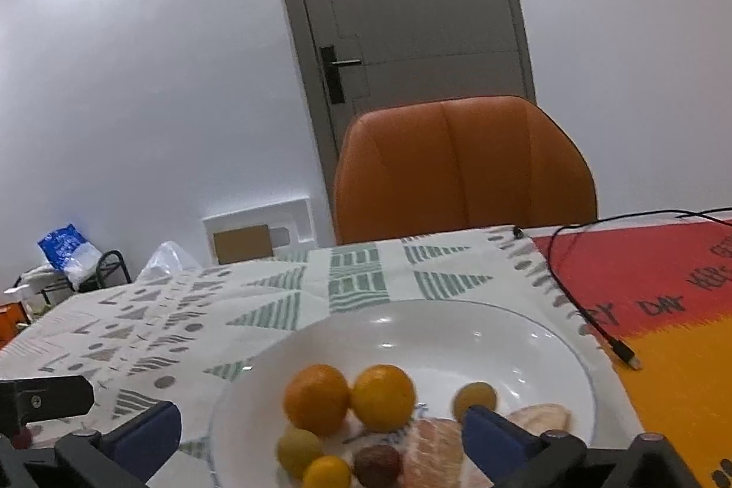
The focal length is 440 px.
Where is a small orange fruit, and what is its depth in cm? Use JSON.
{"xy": [317, 391], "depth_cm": 24.7}
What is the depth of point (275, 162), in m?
1.704
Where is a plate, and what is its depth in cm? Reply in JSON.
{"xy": [448, 346], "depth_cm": 28.7}
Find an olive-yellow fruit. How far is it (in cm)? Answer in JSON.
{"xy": [298, 447], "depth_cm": 22.4}
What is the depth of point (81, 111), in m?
1.662
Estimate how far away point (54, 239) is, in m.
1.764
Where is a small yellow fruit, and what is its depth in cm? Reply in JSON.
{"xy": [327, 479], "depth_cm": 20.3}
